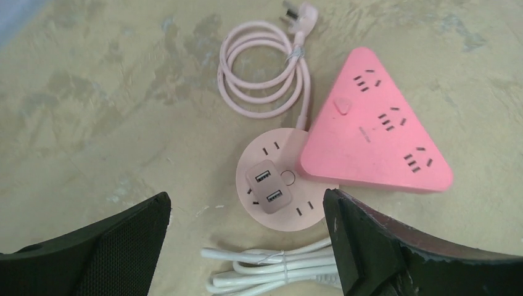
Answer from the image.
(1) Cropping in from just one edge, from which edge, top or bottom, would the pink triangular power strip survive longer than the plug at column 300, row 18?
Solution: top
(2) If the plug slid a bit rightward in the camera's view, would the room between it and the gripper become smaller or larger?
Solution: larger
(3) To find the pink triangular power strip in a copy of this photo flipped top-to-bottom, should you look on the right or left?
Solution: right
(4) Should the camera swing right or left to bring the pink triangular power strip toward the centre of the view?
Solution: right
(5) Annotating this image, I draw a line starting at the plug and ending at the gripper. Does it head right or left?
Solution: left
